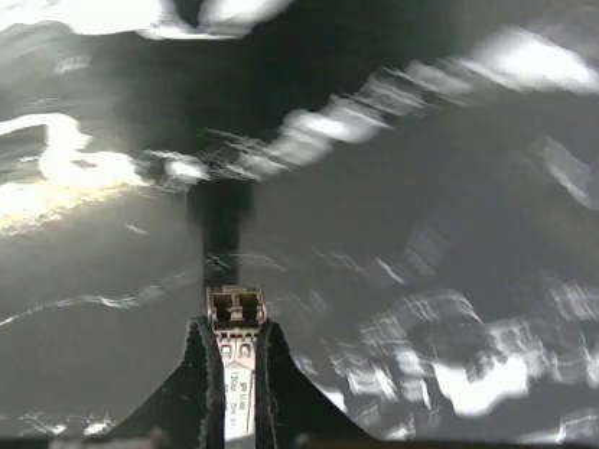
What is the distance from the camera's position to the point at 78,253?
16.1 cm

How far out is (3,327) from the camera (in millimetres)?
171

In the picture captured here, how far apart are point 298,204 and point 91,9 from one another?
0.07 metres

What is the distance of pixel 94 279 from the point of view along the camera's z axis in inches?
6.58

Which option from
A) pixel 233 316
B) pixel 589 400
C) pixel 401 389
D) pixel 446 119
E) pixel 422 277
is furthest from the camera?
pixel 589 400

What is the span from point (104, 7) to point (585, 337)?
0.20 meters

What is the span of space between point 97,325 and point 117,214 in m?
0.04

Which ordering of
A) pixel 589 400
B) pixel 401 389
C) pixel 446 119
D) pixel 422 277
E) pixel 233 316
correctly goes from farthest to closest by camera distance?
pixel 589 400
pixel 401 389
pixel 422 277
pixel 446 119
pixel 233 316

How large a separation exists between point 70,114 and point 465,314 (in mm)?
143

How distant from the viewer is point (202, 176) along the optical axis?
0.509 feet

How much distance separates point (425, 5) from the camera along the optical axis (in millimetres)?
141

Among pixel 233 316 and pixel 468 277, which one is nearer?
pixel 233 316

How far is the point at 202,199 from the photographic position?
6.26 inches

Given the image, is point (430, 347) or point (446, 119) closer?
point (446, 119)

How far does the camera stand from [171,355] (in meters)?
0.19

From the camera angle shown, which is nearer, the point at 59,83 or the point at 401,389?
the point at 59,83

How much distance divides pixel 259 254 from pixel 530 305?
9.9 cm

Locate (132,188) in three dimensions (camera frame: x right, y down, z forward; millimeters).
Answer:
(-46, -10, 153)

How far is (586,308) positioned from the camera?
20.8cm

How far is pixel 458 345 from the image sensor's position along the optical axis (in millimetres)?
208

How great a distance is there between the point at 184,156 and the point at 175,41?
0.099 ft

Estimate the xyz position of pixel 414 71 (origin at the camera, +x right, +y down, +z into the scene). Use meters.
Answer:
(0.029, -0.039, 0.150)

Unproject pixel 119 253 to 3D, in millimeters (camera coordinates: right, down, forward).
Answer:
(-54, 9, 164)
